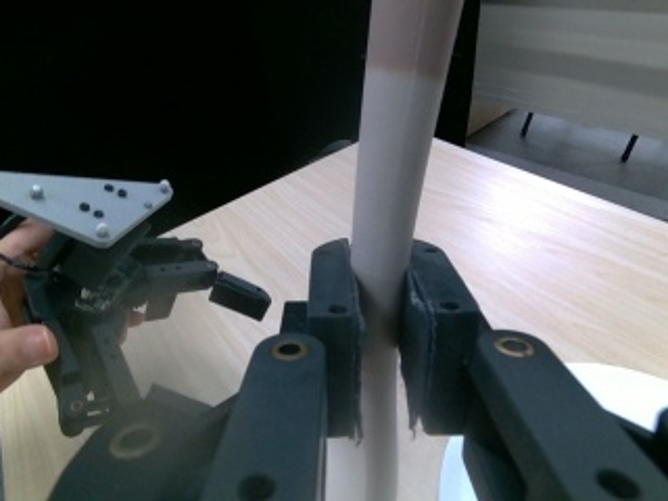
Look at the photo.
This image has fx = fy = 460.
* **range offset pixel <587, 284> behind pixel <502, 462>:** 33 cm
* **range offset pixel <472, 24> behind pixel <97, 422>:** 104 cm
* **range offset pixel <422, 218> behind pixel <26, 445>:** 15 cm
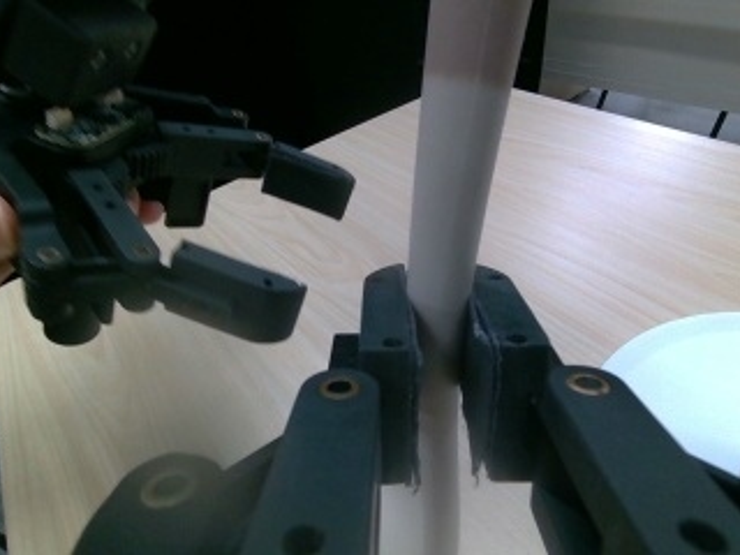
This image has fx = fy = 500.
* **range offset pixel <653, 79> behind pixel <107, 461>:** 111 cm
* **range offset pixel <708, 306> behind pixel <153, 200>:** 8 cm
